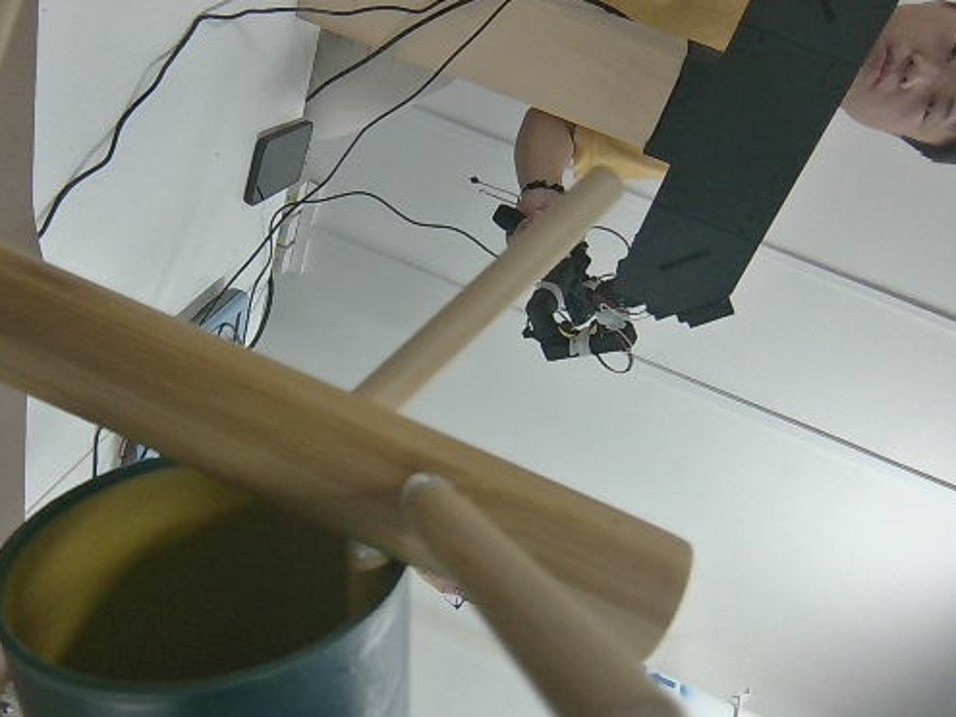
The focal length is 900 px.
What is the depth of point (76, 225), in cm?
70.4
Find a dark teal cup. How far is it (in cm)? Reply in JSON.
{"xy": [155, 578], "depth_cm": 18.4}
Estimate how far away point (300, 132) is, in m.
1.095
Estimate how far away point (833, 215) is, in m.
2.182
